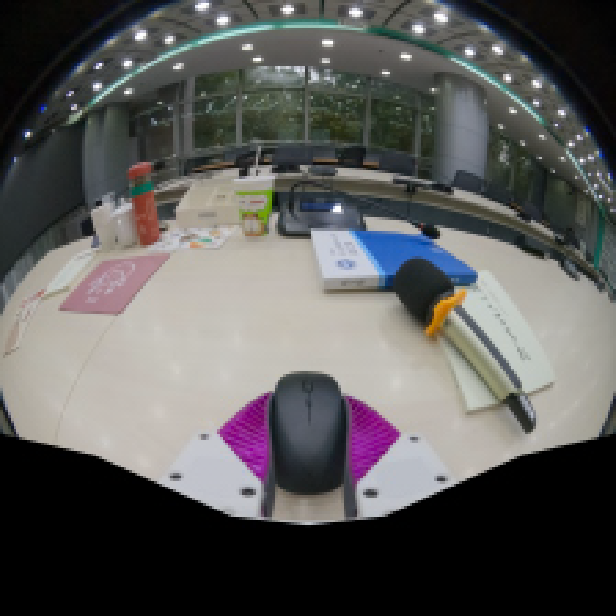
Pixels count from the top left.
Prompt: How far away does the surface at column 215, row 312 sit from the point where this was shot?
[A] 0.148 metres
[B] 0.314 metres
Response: B

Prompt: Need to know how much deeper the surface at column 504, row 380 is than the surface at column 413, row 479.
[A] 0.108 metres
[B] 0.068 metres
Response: A

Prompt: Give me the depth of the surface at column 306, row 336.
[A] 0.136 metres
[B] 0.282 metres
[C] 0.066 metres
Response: B

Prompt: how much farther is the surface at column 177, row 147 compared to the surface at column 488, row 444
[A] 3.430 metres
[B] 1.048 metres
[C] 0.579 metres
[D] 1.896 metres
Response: A

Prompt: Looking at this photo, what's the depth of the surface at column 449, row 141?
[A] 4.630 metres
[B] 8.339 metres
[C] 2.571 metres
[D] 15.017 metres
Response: C

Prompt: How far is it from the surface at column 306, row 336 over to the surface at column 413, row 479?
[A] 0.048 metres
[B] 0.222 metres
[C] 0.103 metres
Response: B

